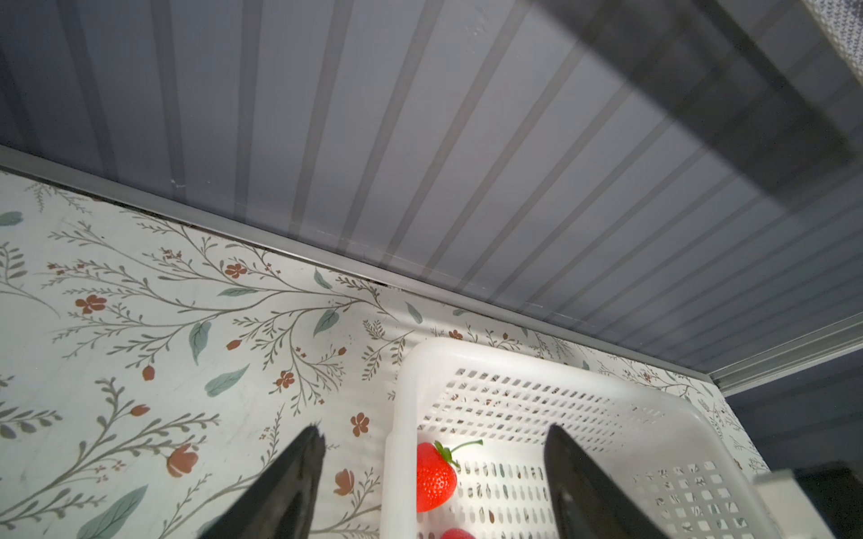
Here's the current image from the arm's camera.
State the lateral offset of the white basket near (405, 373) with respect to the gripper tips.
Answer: left: 16 millimeters
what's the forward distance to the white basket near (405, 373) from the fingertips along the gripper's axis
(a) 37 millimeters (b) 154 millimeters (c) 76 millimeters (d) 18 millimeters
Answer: (c)
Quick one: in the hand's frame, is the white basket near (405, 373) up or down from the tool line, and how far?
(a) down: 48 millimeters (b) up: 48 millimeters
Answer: (a)
